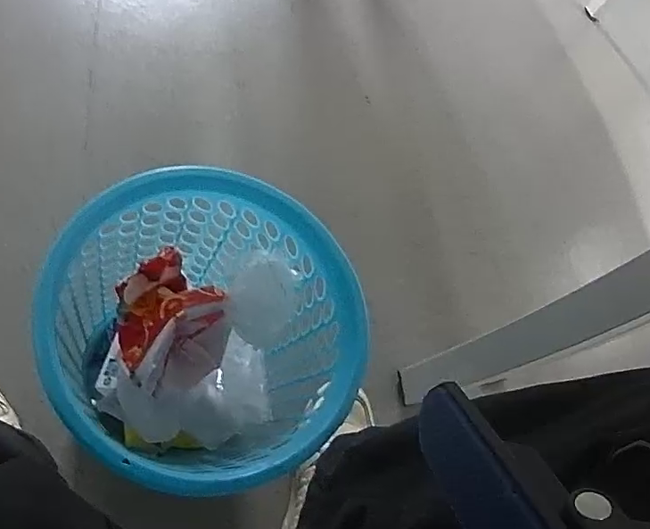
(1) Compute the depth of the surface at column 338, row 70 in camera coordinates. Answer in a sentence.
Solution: The camera is separated from the surface at column 338, row 70 by 87.2 cm.
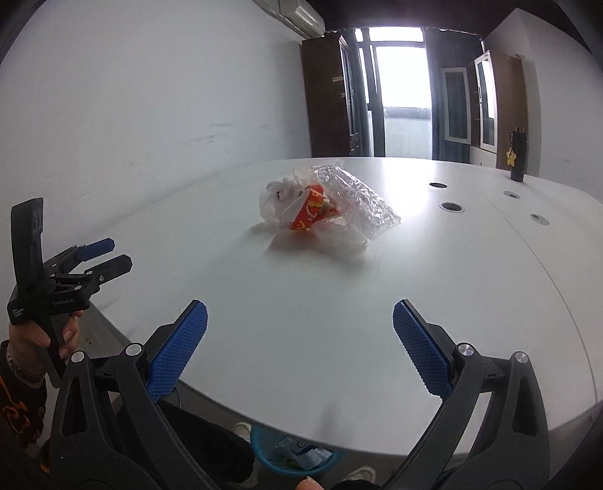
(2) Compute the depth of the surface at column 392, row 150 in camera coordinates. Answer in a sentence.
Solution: The camera is separated from the surface at column 392, row 150 by 299.9 cm.
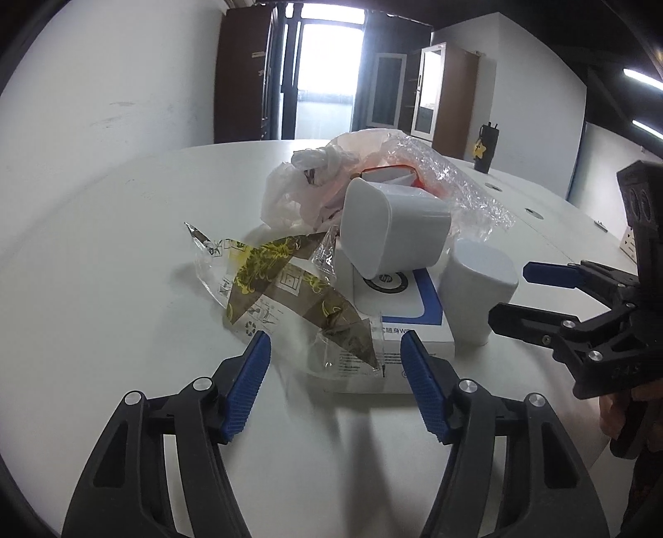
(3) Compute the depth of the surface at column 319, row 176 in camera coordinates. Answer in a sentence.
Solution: The camera is separated from the surface at column 319, row 176 by 24.9 cm.
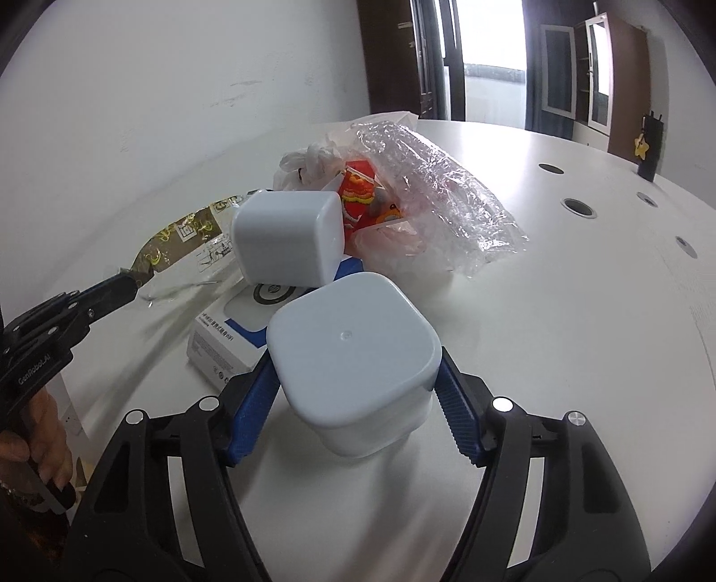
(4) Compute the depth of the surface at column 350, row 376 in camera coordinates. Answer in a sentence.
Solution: The camera is separated from the surface at column 350, row 376 by 8.2 cm.
